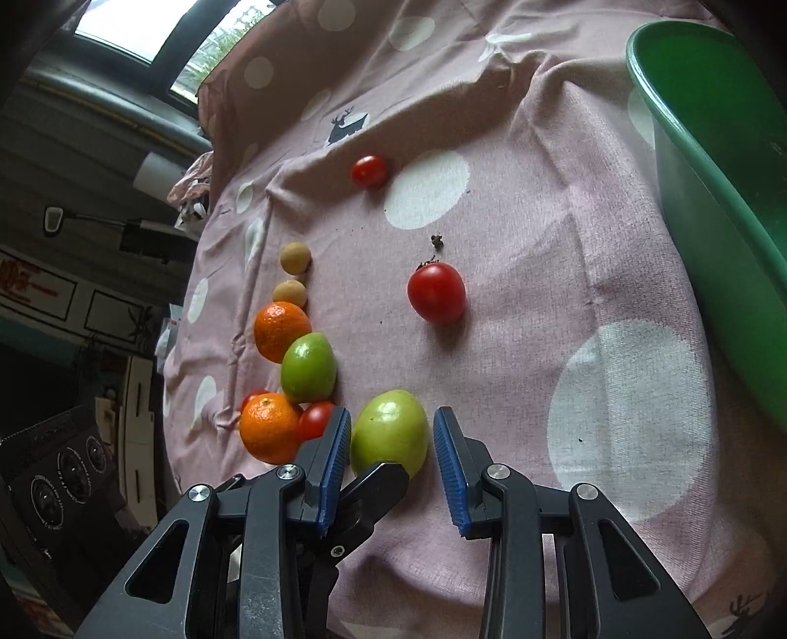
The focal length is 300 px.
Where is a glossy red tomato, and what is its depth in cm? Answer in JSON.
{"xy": [436, 287], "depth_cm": 13.4}
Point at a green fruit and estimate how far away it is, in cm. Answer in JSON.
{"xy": [310, 363], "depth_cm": 16.7}
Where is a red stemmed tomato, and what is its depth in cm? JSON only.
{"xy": [315, 418], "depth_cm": 15.5}
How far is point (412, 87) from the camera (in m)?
0.231
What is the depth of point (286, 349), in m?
0.185
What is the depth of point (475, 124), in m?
0.166
